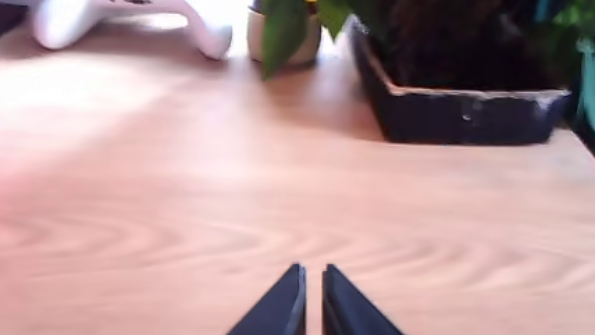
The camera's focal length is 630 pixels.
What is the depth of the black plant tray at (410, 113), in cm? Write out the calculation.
Real span ≈ 13.5 cm
Opposite edges: (361, 75), (546, 138)
Apparent span = √((546 − 361)² + (138 − 75)²) = 195 px
Depth = focal length × real span ÷ apparent span = 630 × 13.5 ÷ 195 = 43.6 cm
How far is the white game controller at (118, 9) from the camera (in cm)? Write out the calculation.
Real span ≈ 14.5 cm
Opposite edges: (39, 5), (224, 16)
Apparent span = √((224 − 39)² + (16 − 5)²) = 185 px
Depth = focal length × real span ÷ apparent span = 630 × 14.5 ÷ 185 = 49.4 cm
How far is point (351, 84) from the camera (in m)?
0.493
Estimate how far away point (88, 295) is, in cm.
28.6
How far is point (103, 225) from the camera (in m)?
0.328
